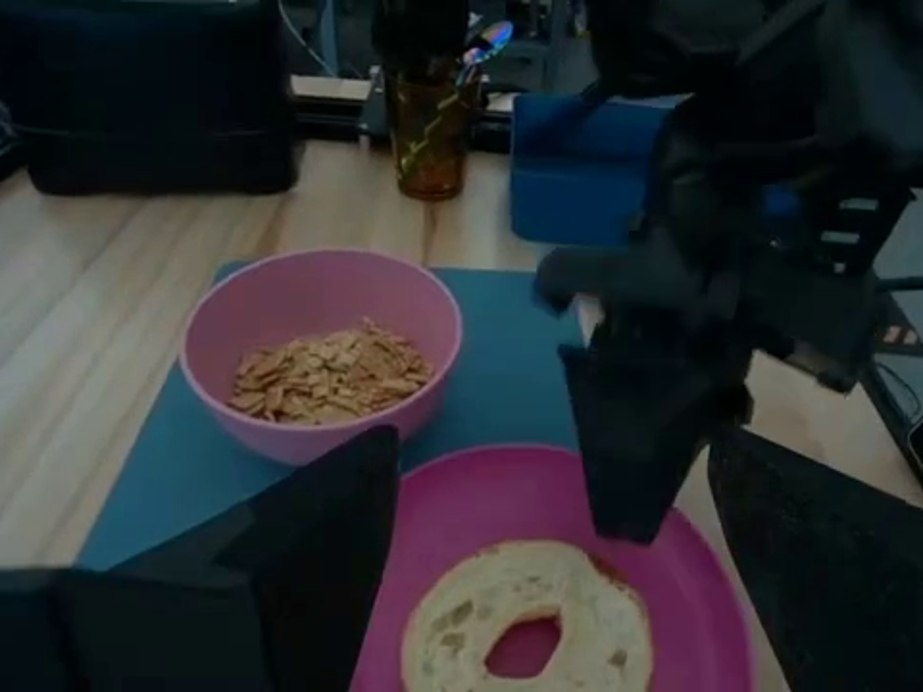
(1) Give the lateral move that would center the gripper on the pink bowl at x=302, y=295. Roughly is fine. Say it as you would aloud.
Solution: left: one hundred forty-one millimetres
(2) Going 60 millimetres along the direction the fingers point: short of the bagel at x=529, y=579 still? Answer yes or no.
Solution: yes
(3) alignment move for the bagel at x=529, y=579? Roughly is fine. Say it as you would aloud.
Solution: left: one millimetre, down: one hundred forty-three millimetres
